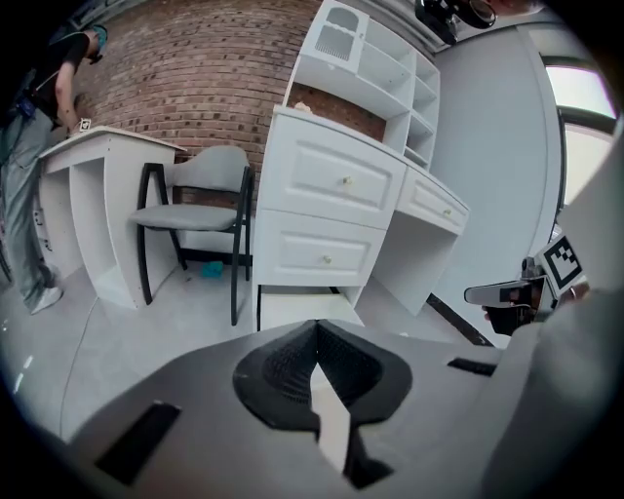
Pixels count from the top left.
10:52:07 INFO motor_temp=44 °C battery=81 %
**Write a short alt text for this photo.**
A wide-angle gripper view of a room with white furniture, a brick-patterned wall and a person standing on the left.

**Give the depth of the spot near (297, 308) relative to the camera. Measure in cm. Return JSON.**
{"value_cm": 48.6}

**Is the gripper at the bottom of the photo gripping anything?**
Nothing that can be clearly seen

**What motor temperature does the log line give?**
44 °C

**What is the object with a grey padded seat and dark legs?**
It is a chair.

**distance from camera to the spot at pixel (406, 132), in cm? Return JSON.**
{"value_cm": 66.7}

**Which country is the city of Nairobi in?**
Kenya

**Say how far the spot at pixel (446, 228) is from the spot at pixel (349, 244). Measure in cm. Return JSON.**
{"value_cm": 51.5}

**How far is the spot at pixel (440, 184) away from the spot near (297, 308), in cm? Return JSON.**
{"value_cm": 70.0}

